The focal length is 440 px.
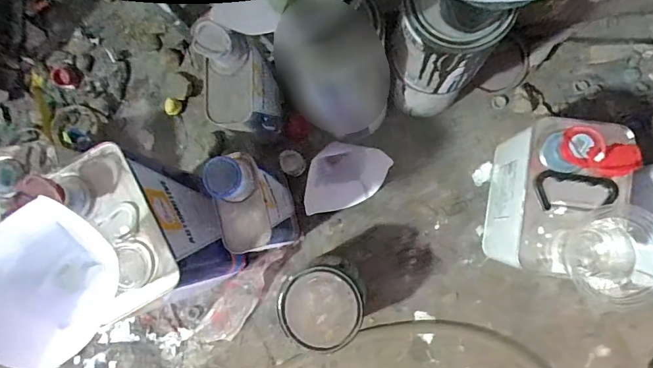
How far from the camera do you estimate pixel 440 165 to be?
67.2 cm

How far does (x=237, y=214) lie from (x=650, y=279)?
43.0cm

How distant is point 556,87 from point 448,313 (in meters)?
0.367

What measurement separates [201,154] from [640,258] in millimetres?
598

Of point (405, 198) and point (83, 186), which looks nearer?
point (83, 186)

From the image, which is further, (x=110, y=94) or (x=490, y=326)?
(x=110, y=94)

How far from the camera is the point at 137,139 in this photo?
0.741m

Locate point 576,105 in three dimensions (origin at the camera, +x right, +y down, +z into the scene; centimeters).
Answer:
(36.3, -11.4, 64.3)

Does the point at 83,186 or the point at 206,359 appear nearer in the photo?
the point at 83,186

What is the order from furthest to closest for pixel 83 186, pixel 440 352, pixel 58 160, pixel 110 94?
pixel 110 94 > pixel 440 352 > pixel 58 160 > pixel 83 186

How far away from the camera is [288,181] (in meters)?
0.683

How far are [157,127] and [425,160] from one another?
0.442m

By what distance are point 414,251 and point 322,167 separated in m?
0.188

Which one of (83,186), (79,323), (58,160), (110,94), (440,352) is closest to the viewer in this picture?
(79,323)

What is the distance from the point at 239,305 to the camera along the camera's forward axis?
69.1cm

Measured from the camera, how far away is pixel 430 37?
42.3 cm

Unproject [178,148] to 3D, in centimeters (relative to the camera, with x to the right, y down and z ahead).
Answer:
(-24.3, -5.8, 72.8)

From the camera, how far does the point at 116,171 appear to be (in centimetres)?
45.9

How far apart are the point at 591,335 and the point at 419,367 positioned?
0.816 ft

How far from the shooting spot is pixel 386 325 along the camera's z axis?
2.188ft

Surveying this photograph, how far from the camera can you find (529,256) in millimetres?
495

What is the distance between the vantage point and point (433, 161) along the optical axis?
0.674 metres

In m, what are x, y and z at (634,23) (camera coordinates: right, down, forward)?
(0.442, -0.230, 0.638)
